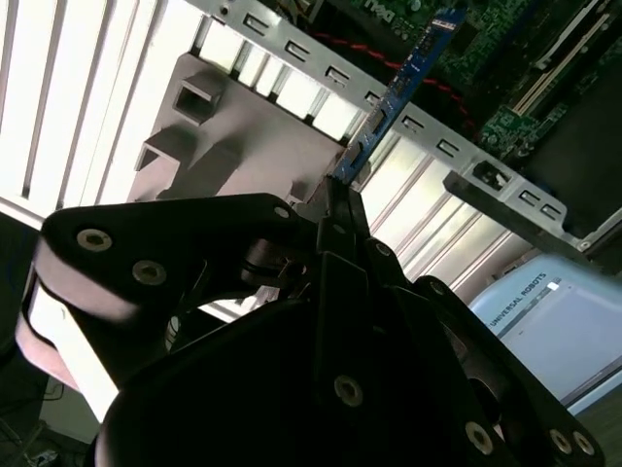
3D distance between the point at 332,153 and the point at 92,258 ... 31.7 centimeters
the point at 556,412 → the point at 493,261 length ... 35.8 centimeters
deeper object, the point at 535,31 vs the point at 556,412 ... the point at 535,31
sensor-to-point at 92,258 distance ... 7.3 centimeters
viewer distance to the point at 350,237 ... 12.3 centimeters
the point at 535,31 distance from the point at 287,109 ... 20.4 centimeters
